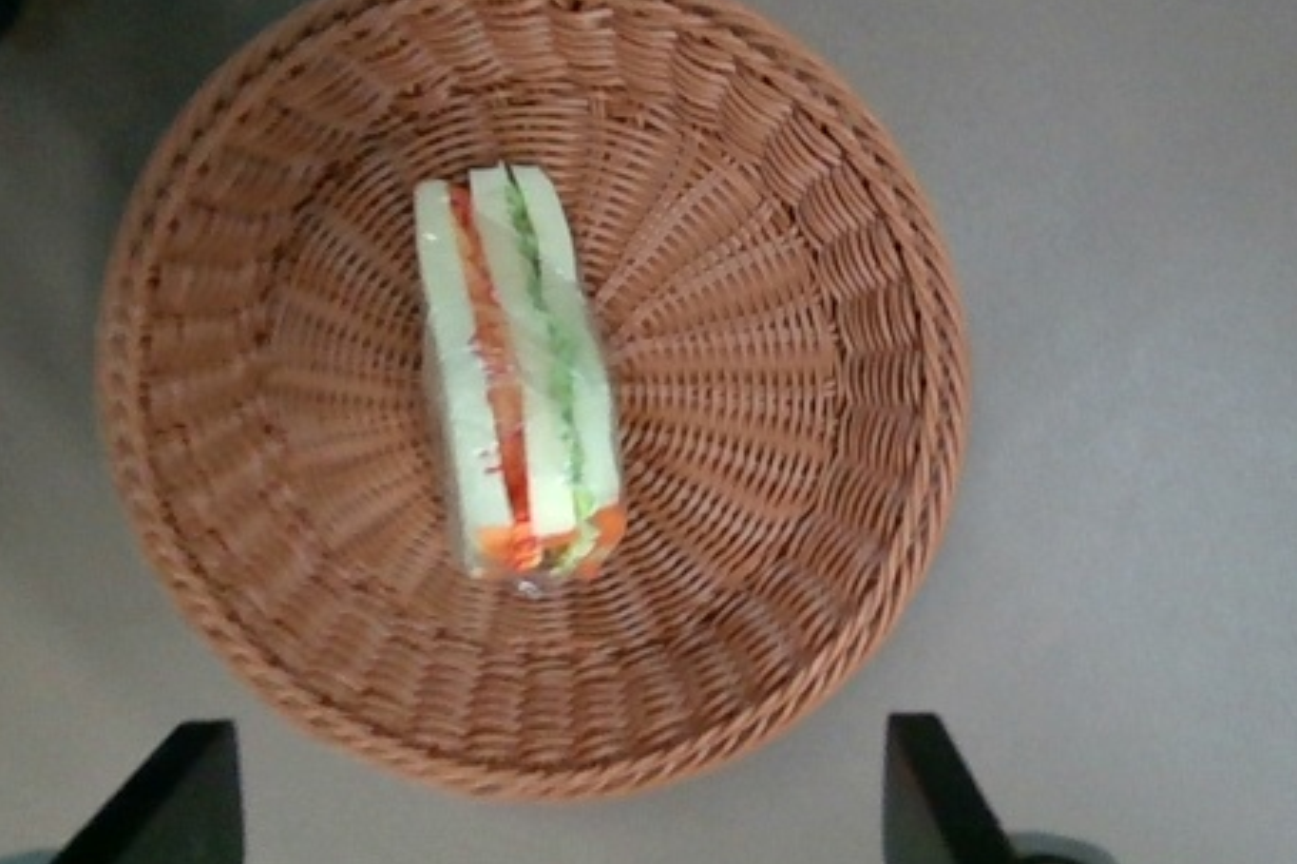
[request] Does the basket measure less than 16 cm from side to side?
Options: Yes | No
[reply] No
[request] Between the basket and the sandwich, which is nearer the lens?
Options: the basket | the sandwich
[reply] the sandwich
